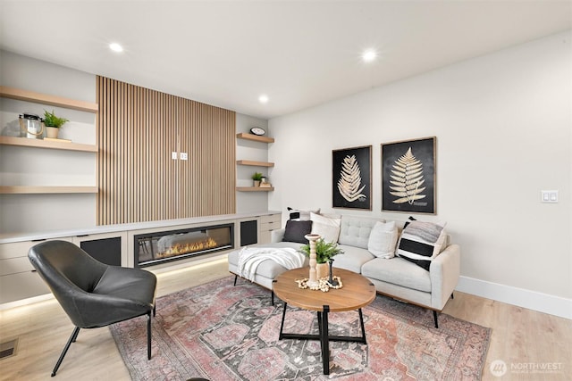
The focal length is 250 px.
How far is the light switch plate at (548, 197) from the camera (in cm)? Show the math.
Edges: (540, 196), (558, 196)
True size ≈ 17.8 cm
Apparent size = 558 − 540 = 18 px
Depth = focal length × true size / apparent size = 250 × 17.8 / 18 = 247.2 cm
